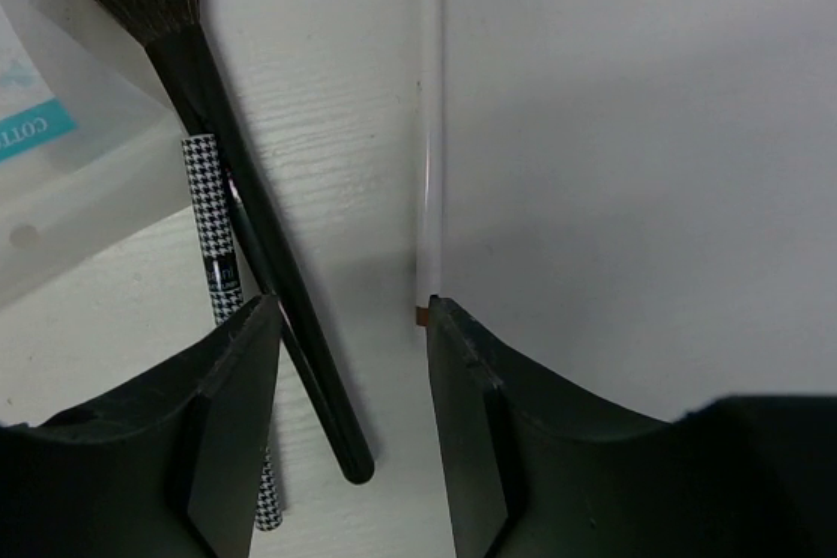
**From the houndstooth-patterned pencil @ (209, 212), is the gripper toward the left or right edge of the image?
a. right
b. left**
a. right

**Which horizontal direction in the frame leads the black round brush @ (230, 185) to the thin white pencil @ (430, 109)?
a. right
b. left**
a. right

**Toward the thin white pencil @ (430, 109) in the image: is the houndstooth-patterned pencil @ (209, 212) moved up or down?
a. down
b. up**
b. up

